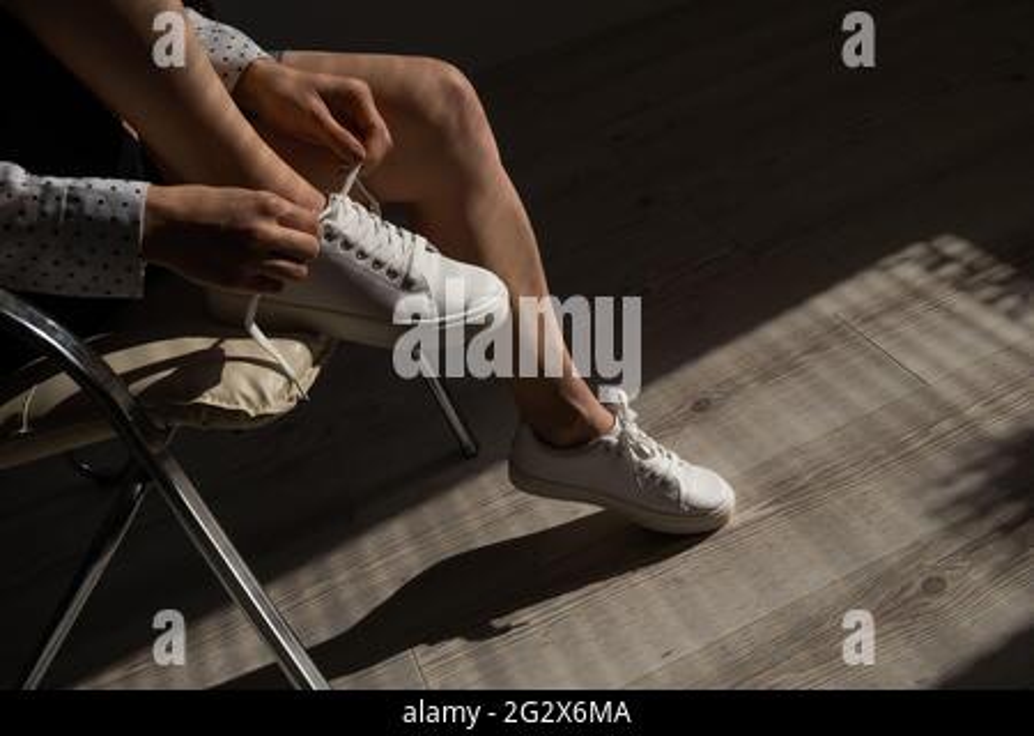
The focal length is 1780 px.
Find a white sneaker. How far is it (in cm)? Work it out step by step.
Location: (371, 284)
Edge pixels: (207, 293), (502, 281)
Apparent span = √((502 - 207)² + (293 - 281)²) = 295 px
Real span ≈ 25.0 cm
Distance = focal length × real span / apparent span = 1780 × 25.0 / 295 = 150.8 cm
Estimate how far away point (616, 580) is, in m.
1.806
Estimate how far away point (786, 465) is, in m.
1.892
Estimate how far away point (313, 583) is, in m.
1.889
